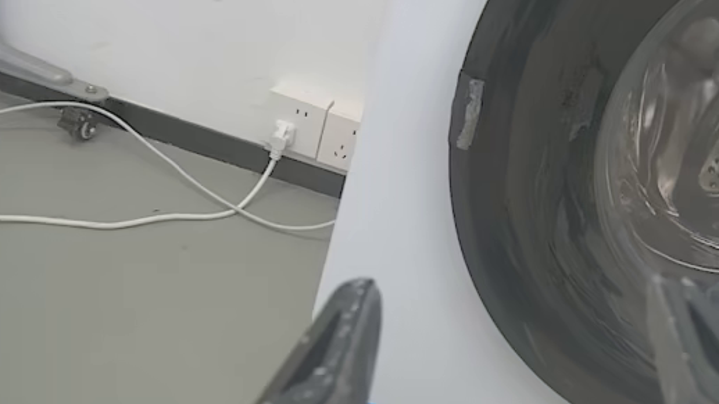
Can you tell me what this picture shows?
A gripper's two dark fingers are in front of a white front-loading washing machine with a round dark-rimmed door, beside a grey floor with white cables and sockets along the wall.

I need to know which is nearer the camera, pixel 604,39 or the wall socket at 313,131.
pixel 604,39

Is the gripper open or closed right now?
It's open.

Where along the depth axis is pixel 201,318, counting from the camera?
around 36.4in

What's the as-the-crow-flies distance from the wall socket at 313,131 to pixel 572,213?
around 31.3in

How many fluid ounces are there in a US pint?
There are 16 US fluid ounces in a US pint.

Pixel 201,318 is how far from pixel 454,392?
around 17.0in

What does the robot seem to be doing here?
It seems to be reaching toward the washing machine, perhaps to work with its door or load, though the exact task isn't clear.

